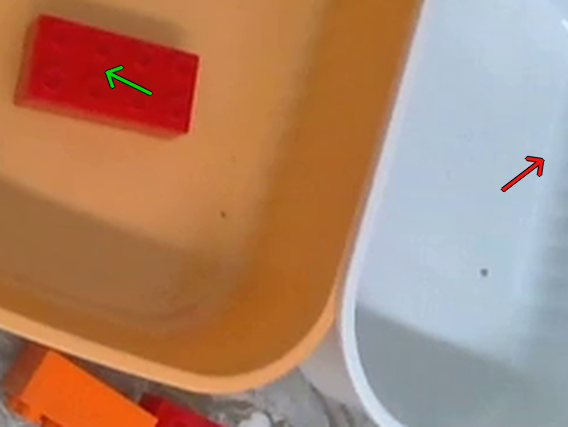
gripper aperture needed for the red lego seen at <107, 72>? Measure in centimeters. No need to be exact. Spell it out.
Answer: three centimetres
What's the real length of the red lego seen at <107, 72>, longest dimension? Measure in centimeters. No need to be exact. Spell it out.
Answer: six centimetres
